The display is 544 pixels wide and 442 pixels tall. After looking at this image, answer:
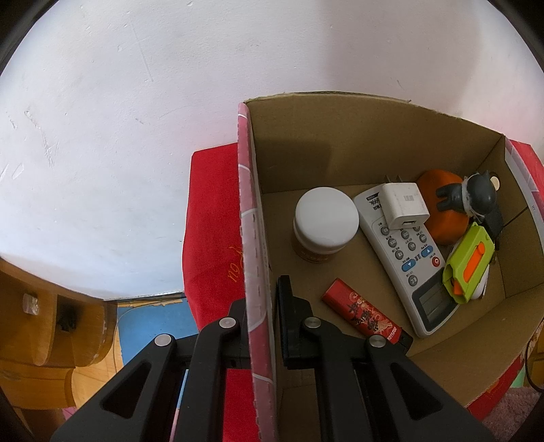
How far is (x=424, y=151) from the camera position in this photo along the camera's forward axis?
0.544 feet

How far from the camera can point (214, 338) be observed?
6.9 cm

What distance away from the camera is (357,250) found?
0.556 ft

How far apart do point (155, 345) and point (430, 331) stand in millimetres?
200

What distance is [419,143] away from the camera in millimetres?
158

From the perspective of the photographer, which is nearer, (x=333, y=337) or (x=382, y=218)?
(x=333, y=337)

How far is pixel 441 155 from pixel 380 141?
93mm

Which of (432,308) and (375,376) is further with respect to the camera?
(432,308)

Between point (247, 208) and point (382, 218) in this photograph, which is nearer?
point (247, 208)

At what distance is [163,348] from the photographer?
0.062 meters

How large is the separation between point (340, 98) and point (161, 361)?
181 millimetres

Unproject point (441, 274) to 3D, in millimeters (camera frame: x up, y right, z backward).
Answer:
(-42, 156, -141)

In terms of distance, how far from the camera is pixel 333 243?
5.07 inches

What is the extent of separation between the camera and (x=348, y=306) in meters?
0.146

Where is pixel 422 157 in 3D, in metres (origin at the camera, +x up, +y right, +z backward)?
(0.077, 0.164, -0.174)

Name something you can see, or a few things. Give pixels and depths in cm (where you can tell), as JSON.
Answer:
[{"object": "remote", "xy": [405, 258], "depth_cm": 14.9}, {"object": "white-lidded jar", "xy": [326, 217], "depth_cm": 13.3}, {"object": "red lighter", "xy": [360, 312], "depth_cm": 14.3}, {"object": "green case", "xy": [469, 265]}, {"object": "red cloth", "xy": [211, 245]}, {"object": "white charger", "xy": [405, 203], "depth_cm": 14.5}]

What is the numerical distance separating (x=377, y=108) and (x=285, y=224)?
12.9 centimetres

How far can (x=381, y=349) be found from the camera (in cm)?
6.1
